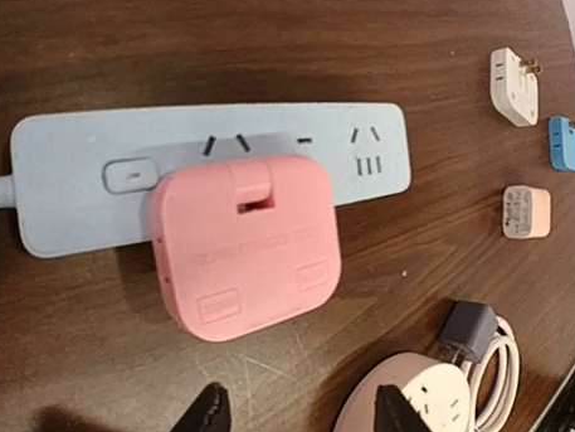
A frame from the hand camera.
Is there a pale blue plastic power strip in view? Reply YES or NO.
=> YES
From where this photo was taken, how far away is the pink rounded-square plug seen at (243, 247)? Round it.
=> 0.13m
